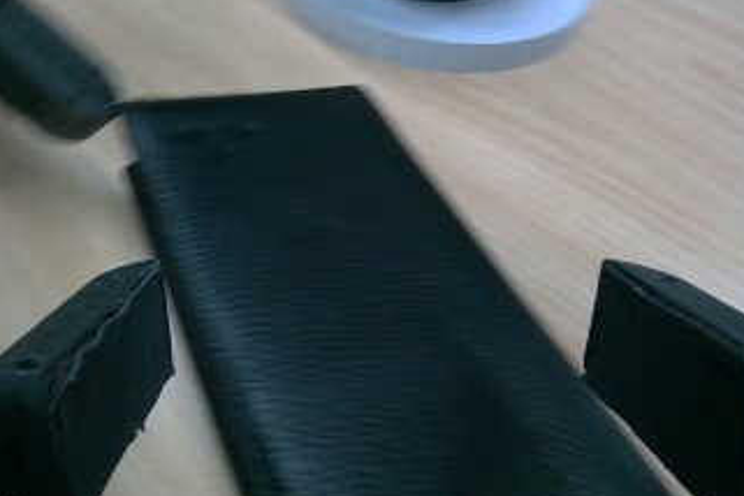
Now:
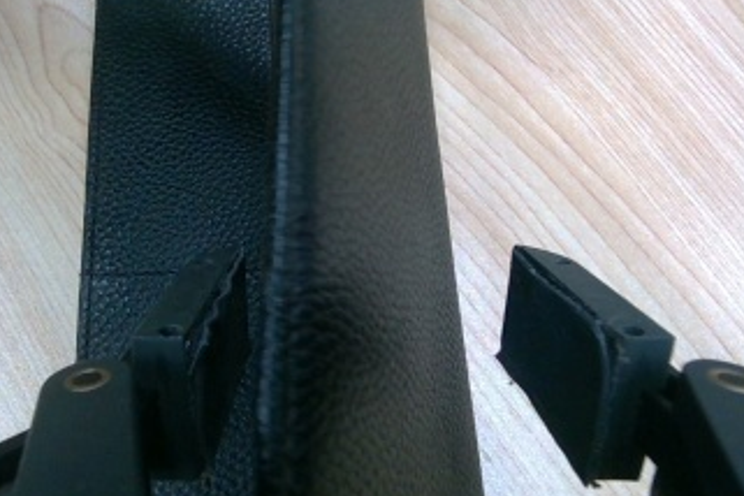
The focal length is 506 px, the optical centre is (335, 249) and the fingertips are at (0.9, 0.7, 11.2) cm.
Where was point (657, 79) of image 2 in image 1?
[679, 130]
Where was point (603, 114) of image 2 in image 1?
[651, 161]
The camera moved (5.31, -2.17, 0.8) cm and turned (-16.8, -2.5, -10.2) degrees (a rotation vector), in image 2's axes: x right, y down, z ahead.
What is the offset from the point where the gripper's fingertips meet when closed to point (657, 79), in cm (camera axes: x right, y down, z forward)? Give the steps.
Match in image 1: (679, 130)
Lens distortion: small
With the camera's turn undone = (679, 130) rotated by (16.8, 2.5, 10.2) degrees = (783, 28)
Shift in x = 783 − 657 = 126 px
Pixels from centre = 783 − 335 = 448 px
Depth = (focal length × move right − pixels from centre × move ahead) / shift = (506 × 5.31 − 448 × 0.8) / 126 = (2686.86 − 358.4) / 126 = 2328.46 / 126 = 18.5 cm
Right of the camera ≈ 11.9 cm
Down from the camera ≈ -6.3 cm
From the fingertips = (right, down, depth) − fingertips = (11.9, -6.3, 18.5) − (0.9, 0.7, 11.2) = (11.0, -7.0, 7.3) cm
Between the fingers? no
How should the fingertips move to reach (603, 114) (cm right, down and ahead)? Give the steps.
Match in image 1: (651, 161)
Lens distortion: small
With the camera's turn undone = (651, 161) rotated by (16.8, 2.5, 10.2) degrees = (737, 60)
Shift in x = 737 − 603 = 134 px
Pixels from centre = 737 − 335 = 402 px
Depth = (focal length × move right − pixels from centre × move ahead) / shift = (506 × 5.31 − 402 × 0.8) / 134 = (2686.86 − 321.6) / 134 = 2365.26 / 134 = 17.7 cm
Right of the camera = (x − centre x) × depth / focal length = (603 − 335) × 17.7 / 506 = 9.4 cm
Down from the camera = (y − centre y) × depth / focal length = (114 − 249) × 17.7 / 506 = -4.7 cm
From the fingertips = (right, down, depth) − fingertips = (9.4, -4.7, 17.7) − (0.9, 0.7, 11.2) = (8.5, -5.4, 6.5) cm
Between the fingers? no
